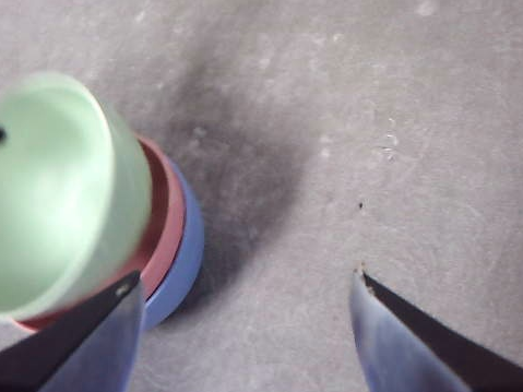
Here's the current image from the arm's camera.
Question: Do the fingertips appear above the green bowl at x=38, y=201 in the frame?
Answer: No.

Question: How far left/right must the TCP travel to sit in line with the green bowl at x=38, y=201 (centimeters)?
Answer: Roughly 13.6 centimeters to the left.

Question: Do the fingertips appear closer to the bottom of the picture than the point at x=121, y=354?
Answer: No.

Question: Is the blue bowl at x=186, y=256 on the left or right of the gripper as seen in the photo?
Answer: Pretty sure it's left.

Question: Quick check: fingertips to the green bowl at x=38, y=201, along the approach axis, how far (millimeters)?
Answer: Roughly 183 millimeters ahead of the tips.

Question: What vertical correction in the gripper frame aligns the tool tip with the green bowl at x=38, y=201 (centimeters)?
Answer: It's 5.2 centimeters down.

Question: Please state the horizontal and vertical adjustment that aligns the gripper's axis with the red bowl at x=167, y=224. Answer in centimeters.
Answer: The sideways and vertical offset from the gripper's axis to the red bowl at x=167, y=224 is 4.7 centimeters to the left and 5.3 centimeters down.

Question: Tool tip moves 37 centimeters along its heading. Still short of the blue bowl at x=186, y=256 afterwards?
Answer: No.

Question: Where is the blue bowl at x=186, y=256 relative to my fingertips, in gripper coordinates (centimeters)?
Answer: You'd move 3.9 centimeters to the left, 8.4 centimeters down and 16.6 centimeters forward.

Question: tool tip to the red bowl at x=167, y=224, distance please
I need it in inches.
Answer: 6.5 inches from the fingertips.

